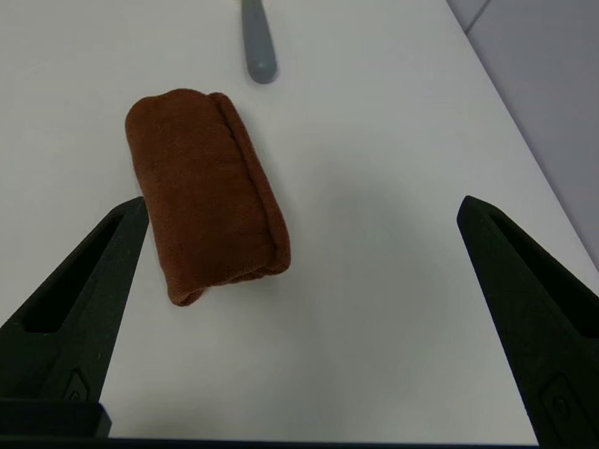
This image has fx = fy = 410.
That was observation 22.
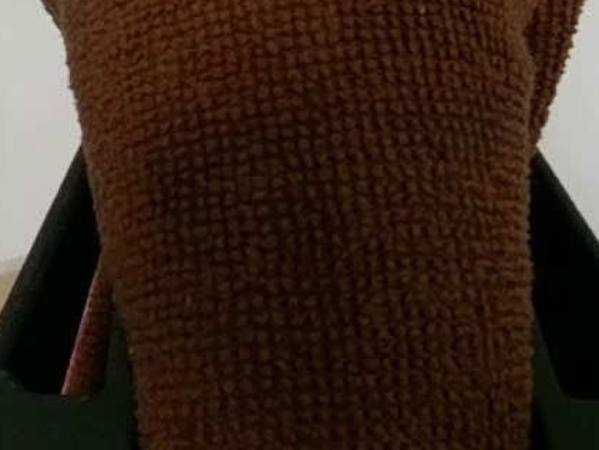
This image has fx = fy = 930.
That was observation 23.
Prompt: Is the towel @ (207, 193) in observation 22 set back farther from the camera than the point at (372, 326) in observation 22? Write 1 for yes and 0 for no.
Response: 0

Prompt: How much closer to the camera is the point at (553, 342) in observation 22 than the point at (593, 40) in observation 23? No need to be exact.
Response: 0.29 m.

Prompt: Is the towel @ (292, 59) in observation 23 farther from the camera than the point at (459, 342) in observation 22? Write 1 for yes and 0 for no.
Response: 0

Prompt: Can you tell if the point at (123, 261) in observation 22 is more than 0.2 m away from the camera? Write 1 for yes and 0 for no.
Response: 0

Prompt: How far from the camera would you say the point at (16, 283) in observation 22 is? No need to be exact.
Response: Approx. 0.24 m.

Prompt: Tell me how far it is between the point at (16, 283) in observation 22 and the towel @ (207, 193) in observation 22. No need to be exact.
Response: Approx. 0.14 m.

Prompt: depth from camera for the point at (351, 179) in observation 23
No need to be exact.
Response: Approx. 0.07 m.

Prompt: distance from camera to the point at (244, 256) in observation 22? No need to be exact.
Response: Approx. 0.22 m.

